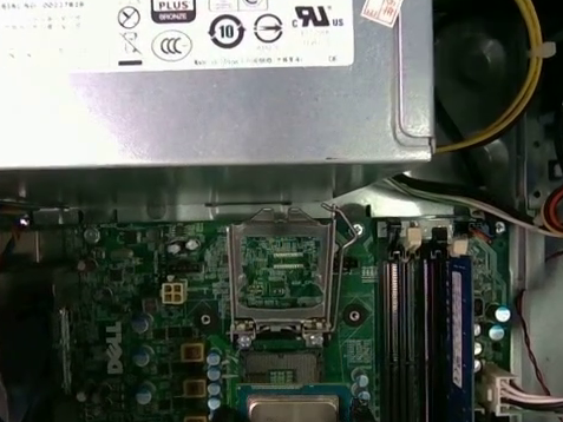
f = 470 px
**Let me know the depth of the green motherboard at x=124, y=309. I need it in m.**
About 0.230 meters.

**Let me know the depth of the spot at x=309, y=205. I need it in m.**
About 0.240 meters.

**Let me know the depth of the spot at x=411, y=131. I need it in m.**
About 0.096 meters.

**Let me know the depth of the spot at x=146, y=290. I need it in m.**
About 0.231 meters.

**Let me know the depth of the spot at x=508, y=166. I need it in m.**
About 0.253 meters.

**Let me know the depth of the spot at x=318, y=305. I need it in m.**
About 0.231 meters.

